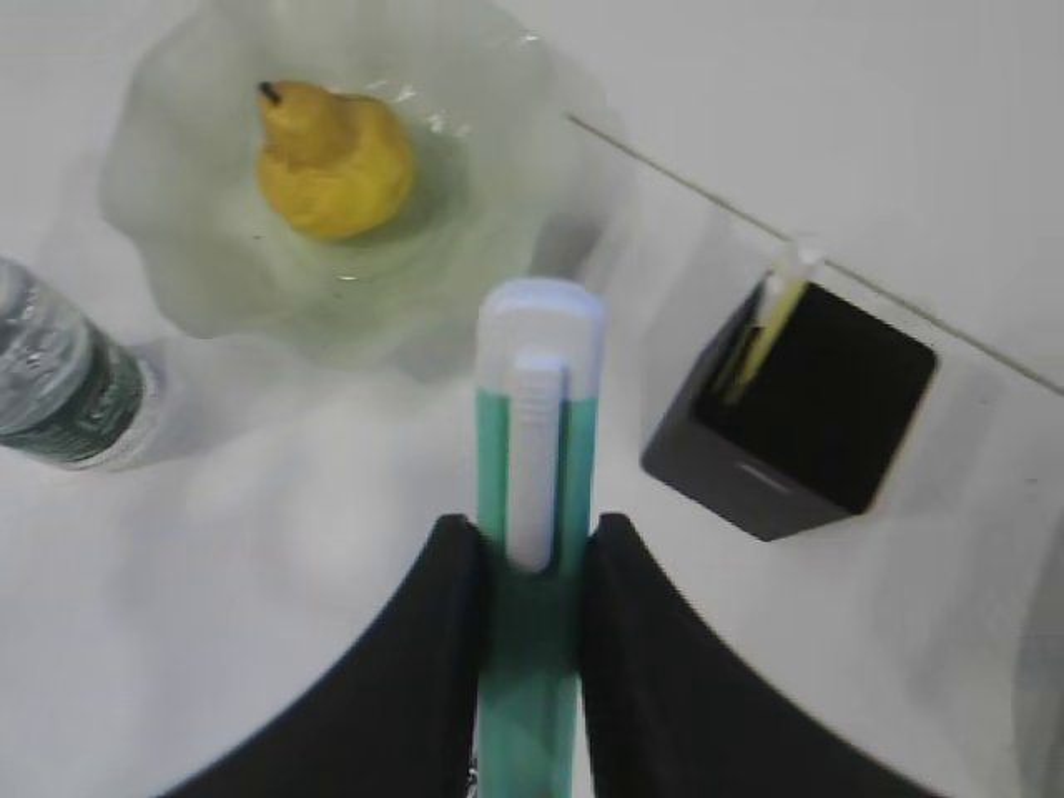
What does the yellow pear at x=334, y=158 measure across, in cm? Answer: 7 centimeters or so.
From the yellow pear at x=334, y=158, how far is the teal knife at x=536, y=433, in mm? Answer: Roughly 301 millimeters in a straight line.
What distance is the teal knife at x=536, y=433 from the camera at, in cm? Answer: It's about 10 centimeters away.
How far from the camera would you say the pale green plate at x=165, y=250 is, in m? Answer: Its depth is about 0.38 meters.
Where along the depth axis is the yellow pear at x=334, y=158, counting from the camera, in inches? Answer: 15 inches from the camera.
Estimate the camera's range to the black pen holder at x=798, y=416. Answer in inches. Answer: 13 inches, roughly.
